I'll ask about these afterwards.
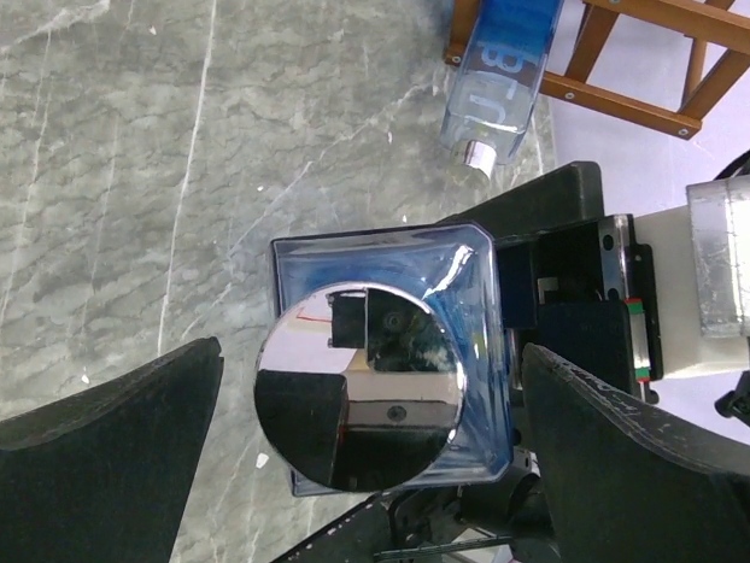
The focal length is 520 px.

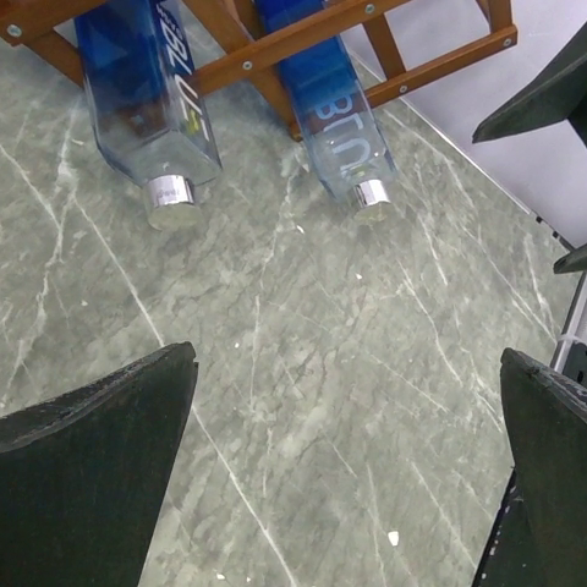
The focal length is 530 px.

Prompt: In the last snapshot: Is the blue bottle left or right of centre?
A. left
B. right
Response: A

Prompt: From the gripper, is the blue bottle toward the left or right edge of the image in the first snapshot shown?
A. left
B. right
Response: B

